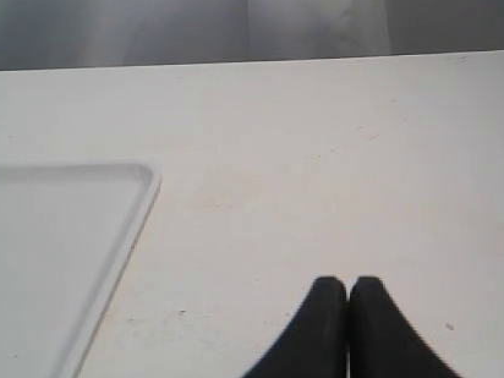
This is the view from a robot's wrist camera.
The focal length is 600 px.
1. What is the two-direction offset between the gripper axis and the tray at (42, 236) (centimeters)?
left: 20.9; down: 11.0
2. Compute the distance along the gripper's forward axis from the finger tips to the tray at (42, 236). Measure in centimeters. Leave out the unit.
29.3
